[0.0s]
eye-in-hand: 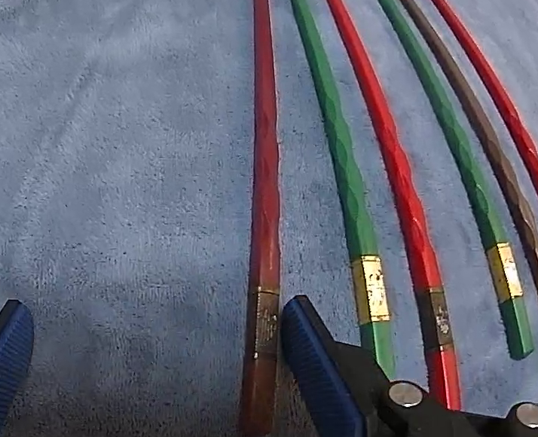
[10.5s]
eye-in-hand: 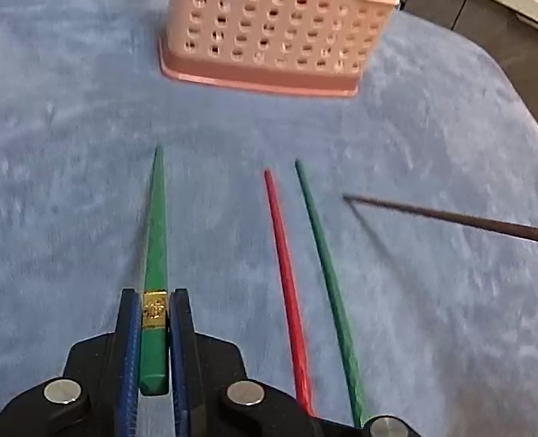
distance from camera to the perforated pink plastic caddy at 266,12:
0.33 meters
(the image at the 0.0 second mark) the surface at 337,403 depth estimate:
0.09 meters
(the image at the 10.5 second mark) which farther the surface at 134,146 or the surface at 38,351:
the surface at 134,146
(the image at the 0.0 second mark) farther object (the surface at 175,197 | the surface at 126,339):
the surface at 175,197
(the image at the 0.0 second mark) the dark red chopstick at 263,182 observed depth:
0.14 meters
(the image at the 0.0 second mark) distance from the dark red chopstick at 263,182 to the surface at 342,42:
0.08 meters
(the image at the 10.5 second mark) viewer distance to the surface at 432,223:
0.36 meters
